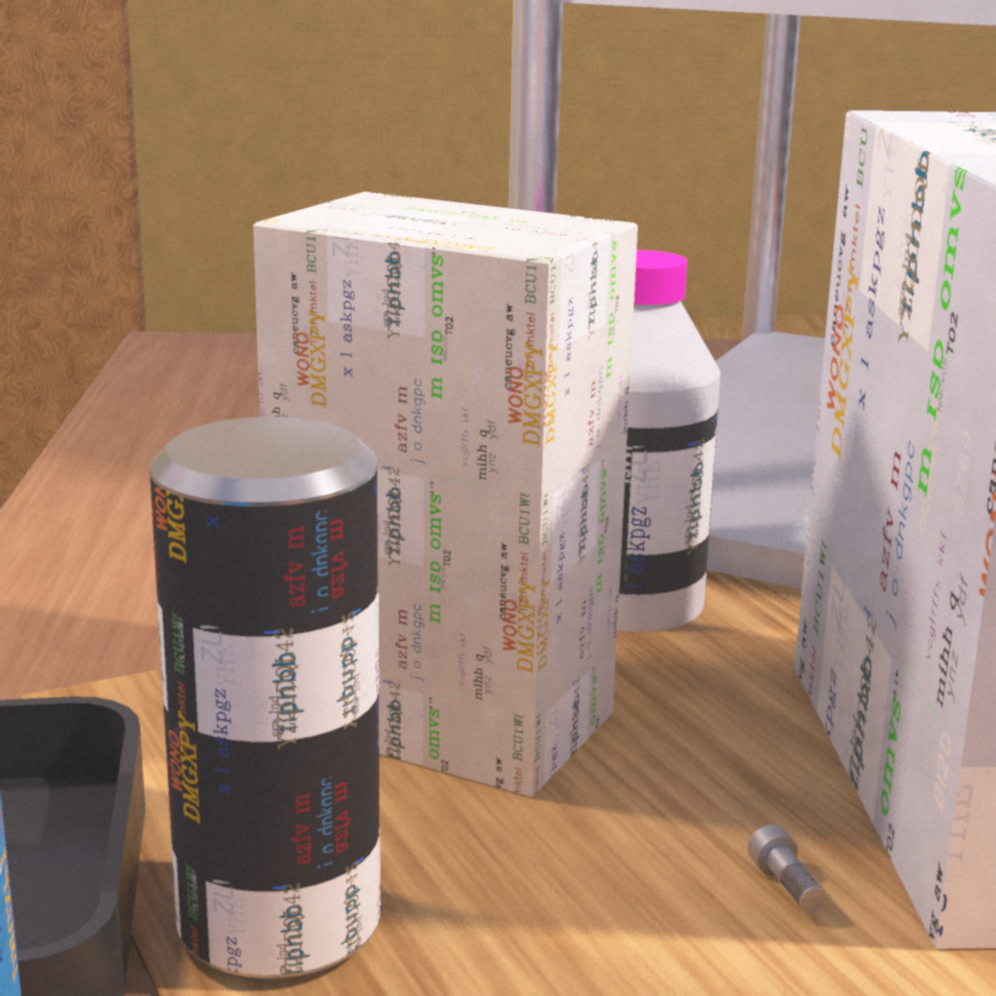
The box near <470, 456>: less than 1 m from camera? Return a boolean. true
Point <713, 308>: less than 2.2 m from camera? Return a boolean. false
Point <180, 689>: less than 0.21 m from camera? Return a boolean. false
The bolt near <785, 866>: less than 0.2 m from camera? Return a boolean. false
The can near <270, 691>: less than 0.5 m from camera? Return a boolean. true
